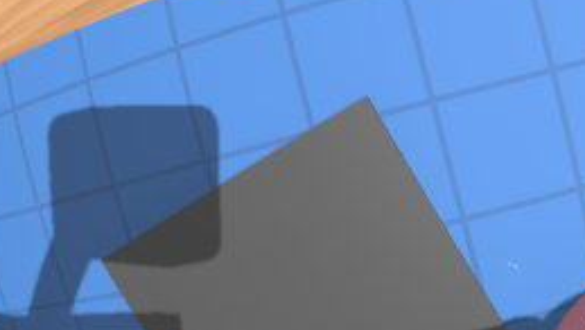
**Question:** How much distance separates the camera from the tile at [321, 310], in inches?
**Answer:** 6.4in.

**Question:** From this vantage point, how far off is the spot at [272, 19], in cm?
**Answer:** 15.7cm.

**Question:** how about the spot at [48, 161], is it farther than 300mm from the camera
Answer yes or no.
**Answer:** No.

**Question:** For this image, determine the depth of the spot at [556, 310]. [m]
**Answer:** 0.149m.

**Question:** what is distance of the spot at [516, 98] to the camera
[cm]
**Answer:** 14.4cm.

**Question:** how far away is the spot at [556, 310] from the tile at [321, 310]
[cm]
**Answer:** 6.8cm.

